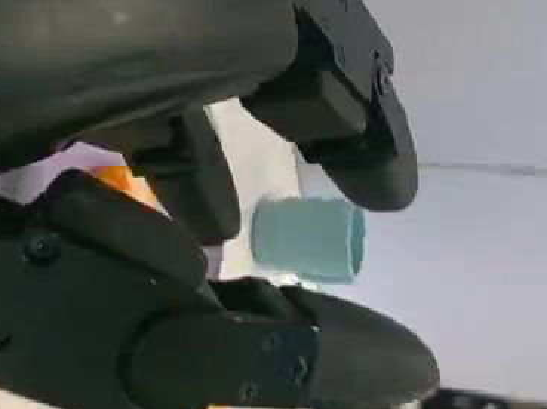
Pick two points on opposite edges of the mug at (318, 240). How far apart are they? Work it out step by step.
Physical size: about 11.0 cm
Endpoints: (251, 240), (365, 240)
Apparent size = 365 - 251 = 114 px
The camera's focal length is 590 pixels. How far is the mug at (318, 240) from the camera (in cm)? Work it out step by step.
Distance from the camera = focal length * physical size / apparent size = 590 * 11.0 / 114 = 56.9 cm
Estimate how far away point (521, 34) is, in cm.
48.9
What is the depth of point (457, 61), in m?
0.52
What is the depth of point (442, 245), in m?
0.65
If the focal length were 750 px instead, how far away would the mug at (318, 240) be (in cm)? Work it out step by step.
Distance from the camera = focal length * physical size / apparent size = 750 * 11.0 / 114 = 72.4 cm
